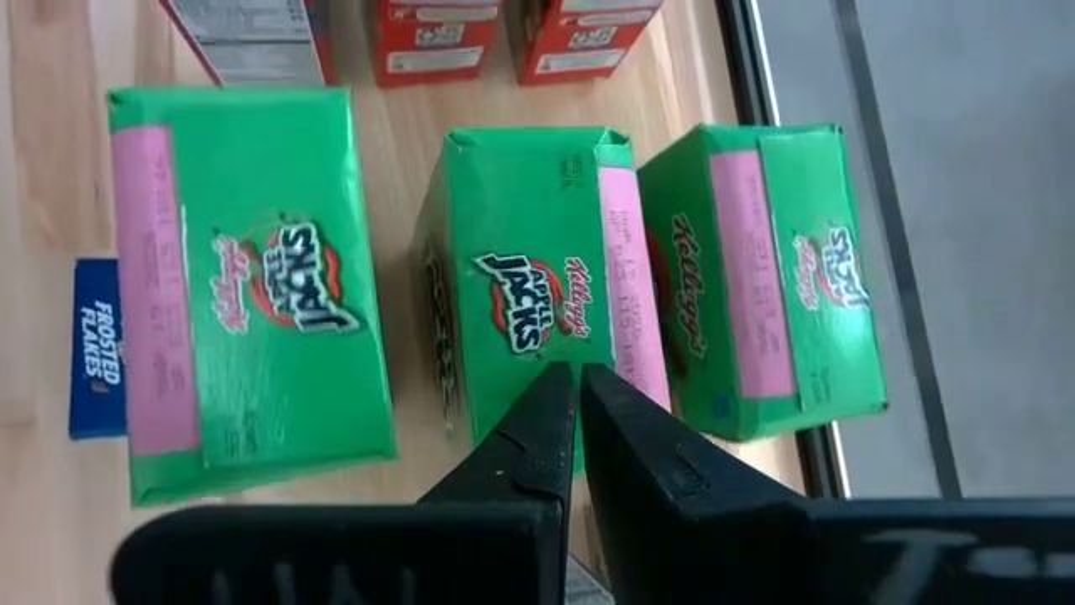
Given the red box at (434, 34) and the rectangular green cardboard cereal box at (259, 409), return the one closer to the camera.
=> The rectangular green cardboard cereal box.
